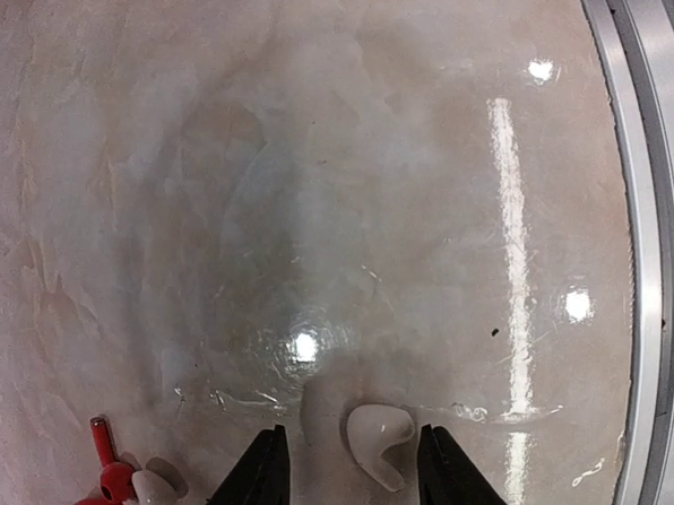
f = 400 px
> I'd like the distance from the camera to the spot at pixel <105, 306>.
12.6 centimetres.
> Need depth of the spot at pixel <46, 278> from the camera.
13.1 centimetres.
> How far from the camera would you say the spot at pixel <539, 374> is?
10.4 centimetres.
> Distance of the spot at pixel <252, 150> from the lens?
11.8 centimetres.
> depth from camera for the spot at pixel <493, 327>
10.6 centimetres.
